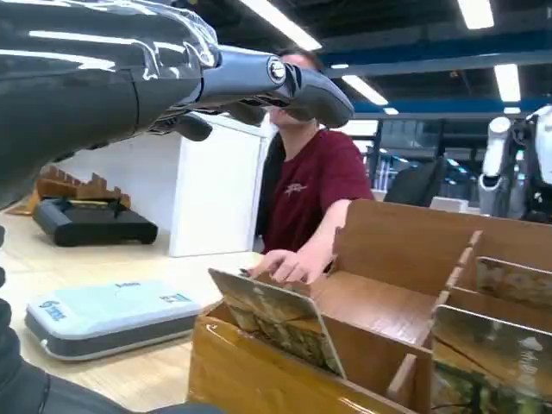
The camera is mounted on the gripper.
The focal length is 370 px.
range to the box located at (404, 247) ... 27.0 centimetres.
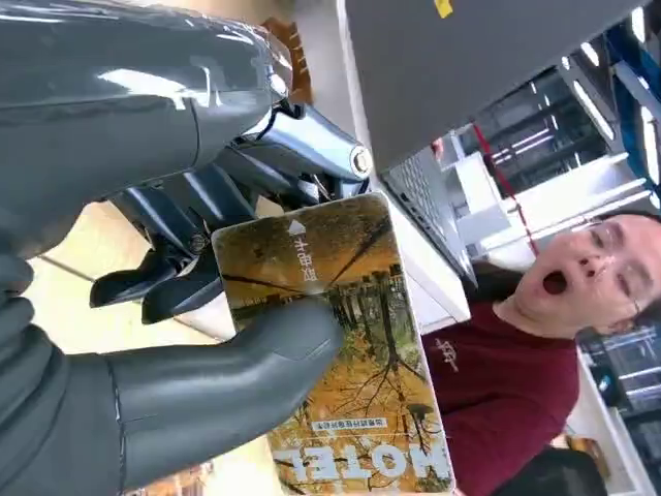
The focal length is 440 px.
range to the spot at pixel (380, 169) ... 44.4 centimetres.
